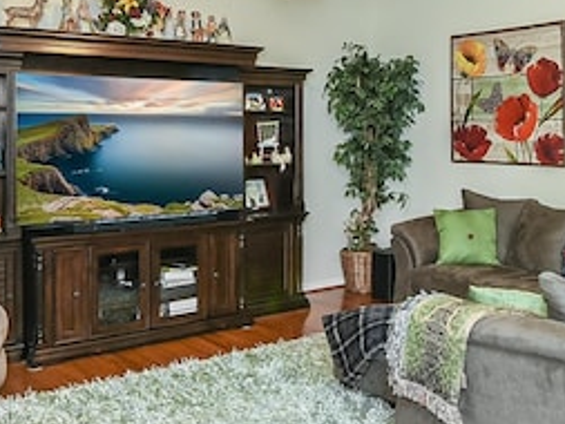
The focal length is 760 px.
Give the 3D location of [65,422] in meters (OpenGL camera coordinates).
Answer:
(-1.00, -0.96, -3.69)

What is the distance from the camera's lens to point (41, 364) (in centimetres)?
461

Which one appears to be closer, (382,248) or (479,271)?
(479,271)

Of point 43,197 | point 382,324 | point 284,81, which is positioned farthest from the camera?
point 284,81

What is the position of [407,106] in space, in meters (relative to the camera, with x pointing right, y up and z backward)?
(1.05, 0.89, -6.32)

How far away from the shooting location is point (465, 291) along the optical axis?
4847 mm

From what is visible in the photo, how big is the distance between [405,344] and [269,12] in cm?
391

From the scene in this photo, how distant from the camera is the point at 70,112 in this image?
4.94 meters

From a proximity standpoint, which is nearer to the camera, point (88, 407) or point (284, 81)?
point (88, 407)

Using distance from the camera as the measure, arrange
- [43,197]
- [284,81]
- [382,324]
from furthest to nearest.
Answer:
[284,81], [43,197], [382,324]

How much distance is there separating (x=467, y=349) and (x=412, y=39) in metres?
4.11

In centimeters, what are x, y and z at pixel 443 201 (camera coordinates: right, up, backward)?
(132, 9, -627)

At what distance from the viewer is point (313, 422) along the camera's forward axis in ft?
12.0

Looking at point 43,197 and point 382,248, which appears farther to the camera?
point 382,248

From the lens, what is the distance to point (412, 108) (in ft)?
20.9

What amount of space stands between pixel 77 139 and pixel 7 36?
82cm

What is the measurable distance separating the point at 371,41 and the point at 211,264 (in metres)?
2.68

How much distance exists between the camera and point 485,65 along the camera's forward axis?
225 inches

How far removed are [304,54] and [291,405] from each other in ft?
11.0

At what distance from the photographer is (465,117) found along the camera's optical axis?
19.5ft

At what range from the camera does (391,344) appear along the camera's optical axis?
9.72 feet

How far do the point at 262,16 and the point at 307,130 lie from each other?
103 centimetres

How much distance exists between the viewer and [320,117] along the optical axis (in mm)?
6489
